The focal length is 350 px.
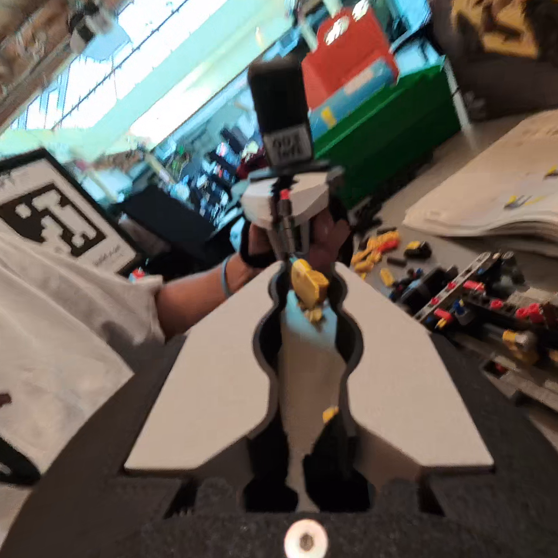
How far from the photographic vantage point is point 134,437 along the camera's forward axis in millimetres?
70

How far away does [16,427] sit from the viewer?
11.22 inches

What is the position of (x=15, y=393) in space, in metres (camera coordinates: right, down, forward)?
(-0.210, 0.095, 0.302)

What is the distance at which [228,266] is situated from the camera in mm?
431

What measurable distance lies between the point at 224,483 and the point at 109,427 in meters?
0.03

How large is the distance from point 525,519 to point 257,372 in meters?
0.06

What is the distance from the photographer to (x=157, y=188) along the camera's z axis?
1.73 metres

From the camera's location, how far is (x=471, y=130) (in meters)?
0.51

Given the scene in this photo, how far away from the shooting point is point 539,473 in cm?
5.5

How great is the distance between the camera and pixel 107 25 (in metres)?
4.29

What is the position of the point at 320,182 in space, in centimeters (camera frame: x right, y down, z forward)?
(3.1, -6.6, 24.7)

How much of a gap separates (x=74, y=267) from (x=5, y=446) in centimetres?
24.5

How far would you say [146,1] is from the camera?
508.5cm

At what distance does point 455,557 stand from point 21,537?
0.07m

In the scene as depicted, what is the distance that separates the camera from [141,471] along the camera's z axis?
0.209 feet

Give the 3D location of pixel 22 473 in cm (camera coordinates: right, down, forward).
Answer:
(-17.4, 13.6, 25.3)

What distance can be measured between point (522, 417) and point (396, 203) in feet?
1.48
